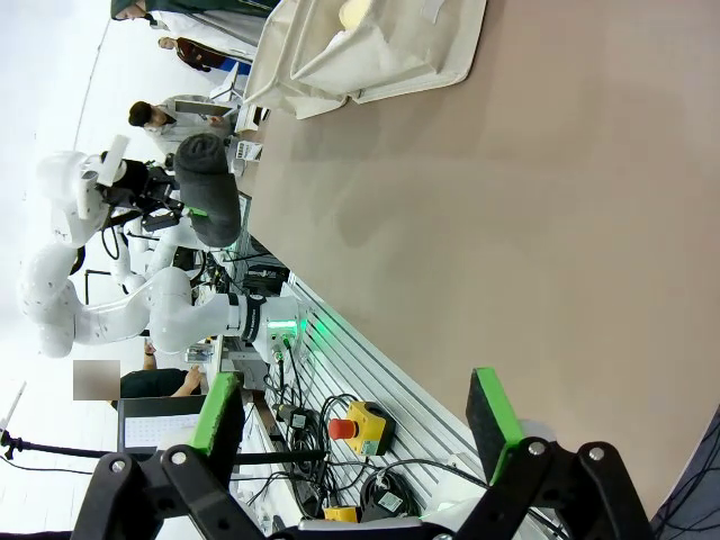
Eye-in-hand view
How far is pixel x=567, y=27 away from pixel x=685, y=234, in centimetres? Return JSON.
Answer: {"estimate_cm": 21.1}
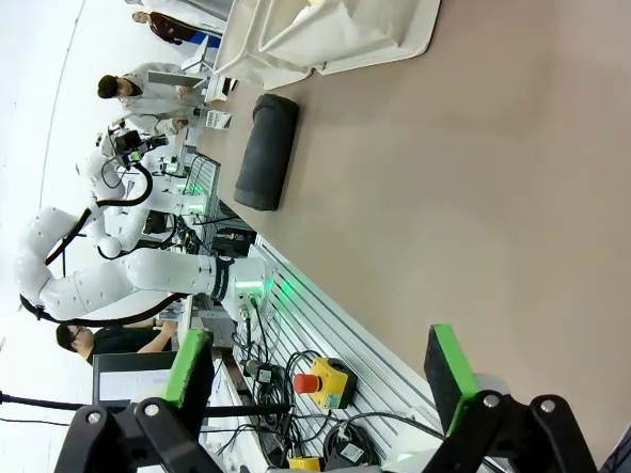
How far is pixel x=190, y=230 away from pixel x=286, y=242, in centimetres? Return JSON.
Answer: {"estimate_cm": 174.2}
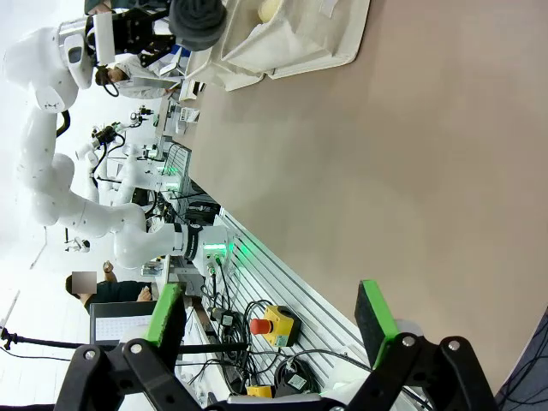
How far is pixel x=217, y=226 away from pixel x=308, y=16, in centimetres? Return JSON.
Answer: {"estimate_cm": 88.5}
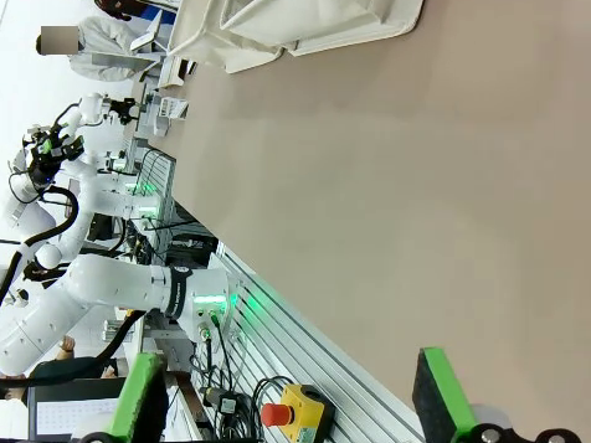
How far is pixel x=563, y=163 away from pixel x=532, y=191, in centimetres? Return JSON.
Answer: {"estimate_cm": 3.0}
